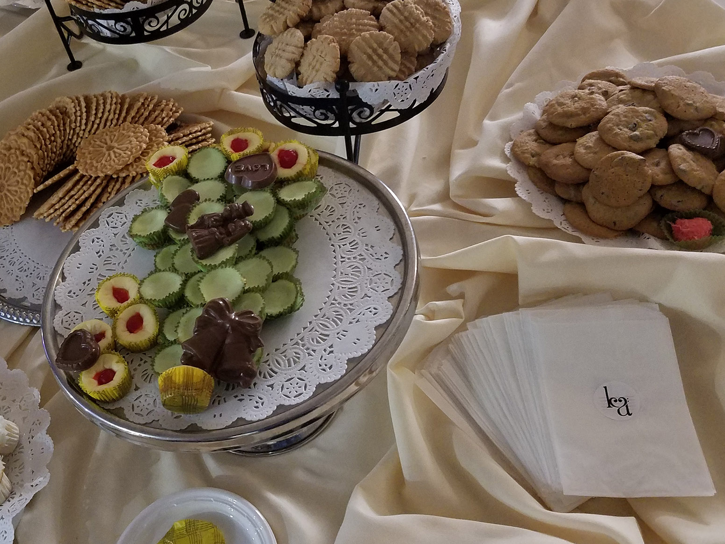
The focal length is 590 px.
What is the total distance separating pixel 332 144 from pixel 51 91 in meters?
0.56

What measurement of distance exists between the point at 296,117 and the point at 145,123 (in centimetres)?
32

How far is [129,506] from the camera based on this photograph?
727mm

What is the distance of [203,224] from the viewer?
0.66m

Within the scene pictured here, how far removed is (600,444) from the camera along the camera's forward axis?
689 millimetres

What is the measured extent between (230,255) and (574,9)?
3.02 feet

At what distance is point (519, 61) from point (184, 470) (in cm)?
96

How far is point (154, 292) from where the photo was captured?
0.65m

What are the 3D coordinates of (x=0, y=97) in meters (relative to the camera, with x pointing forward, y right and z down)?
(1.19, -0.73, -0.35)

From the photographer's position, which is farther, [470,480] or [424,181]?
[424,181]

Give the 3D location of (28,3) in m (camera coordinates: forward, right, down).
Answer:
(1.27, -0.72, -0.58)

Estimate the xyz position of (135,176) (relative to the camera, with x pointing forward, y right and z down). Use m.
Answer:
(0.87, -0.33, -0.14)

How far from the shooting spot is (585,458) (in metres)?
0.68

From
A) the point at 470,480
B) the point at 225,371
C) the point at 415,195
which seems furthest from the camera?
the point at 415,195

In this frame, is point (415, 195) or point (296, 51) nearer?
point (296, 51)

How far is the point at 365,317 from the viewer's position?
24.5 inches

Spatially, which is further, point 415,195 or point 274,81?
point 415,195

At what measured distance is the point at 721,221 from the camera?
2.77ft

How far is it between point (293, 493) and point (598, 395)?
1.28 ft

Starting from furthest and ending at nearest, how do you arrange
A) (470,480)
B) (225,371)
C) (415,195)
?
(415,195) → (470,480) → (225,371)

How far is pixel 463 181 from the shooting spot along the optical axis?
38.3 inches

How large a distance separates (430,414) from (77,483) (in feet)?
1.49

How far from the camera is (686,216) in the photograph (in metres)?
0.86
